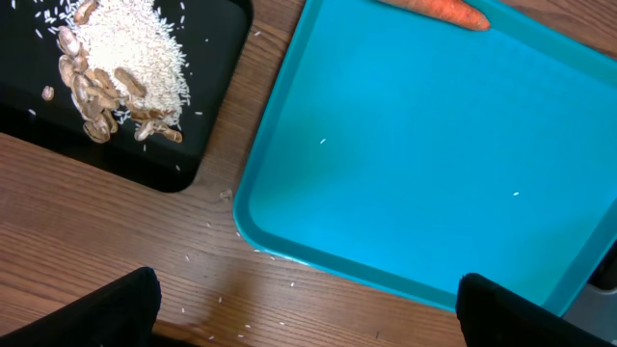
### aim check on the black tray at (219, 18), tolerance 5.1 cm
nope

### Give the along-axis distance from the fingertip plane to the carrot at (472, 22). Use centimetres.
approx. 23.9 cm

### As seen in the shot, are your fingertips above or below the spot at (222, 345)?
above

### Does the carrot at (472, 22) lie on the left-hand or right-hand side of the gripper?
right

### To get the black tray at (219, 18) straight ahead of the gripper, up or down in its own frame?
up

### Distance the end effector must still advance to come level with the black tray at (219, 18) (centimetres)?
approx. 23.8 cm

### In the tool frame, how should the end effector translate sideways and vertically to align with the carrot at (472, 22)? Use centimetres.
right by 14.6 cm, up by 7.2 cm

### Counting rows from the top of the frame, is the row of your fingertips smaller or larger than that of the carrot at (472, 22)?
larger

